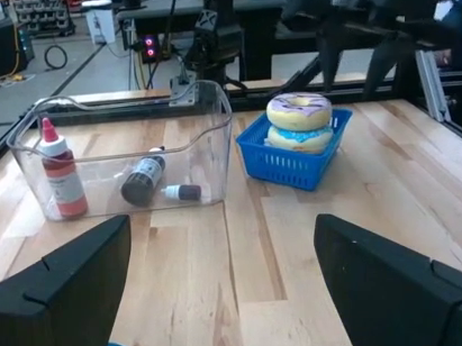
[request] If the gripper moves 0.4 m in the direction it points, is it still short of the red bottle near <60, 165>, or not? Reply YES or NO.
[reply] NO
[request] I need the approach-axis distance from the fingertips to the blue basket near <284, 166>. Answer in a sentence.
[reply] Depth-wise, along the approach, the blue basket near <284, 166> lies in front of the fingers by 0.322 m.
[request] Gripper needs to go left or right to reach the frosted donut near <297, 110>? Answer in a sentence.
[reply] Measured against the claw, the frosted donut near <297, 110> lies right.
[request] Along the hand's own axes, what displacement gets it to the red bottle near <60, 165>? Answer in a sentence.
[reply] In the tool frame, the offset from the fingertips to the red bottle near <60, 165> is 0.157 m left, 0.083 m down and 0.280 m forward.
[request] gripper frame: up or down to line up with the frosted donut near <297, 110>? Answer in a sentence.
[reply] For pointing at the frosted donut near <297, 110>, the required vertical shift in the gripper's frame is down.
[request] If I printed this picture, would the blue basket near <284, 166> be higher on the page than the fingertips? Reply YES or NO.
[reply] YES.
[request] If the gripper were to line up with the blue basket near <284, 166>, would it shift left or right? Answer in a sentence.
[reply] To reach the blue basket near <284, 166>, the hand has to go right.
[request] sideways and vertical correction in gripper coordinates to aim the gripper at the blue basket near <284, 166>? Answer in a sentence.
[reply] The alignment correction needed for the blue basket near <284, 166> in the gripper's frame is 0.102 m right and 0.100 m down.
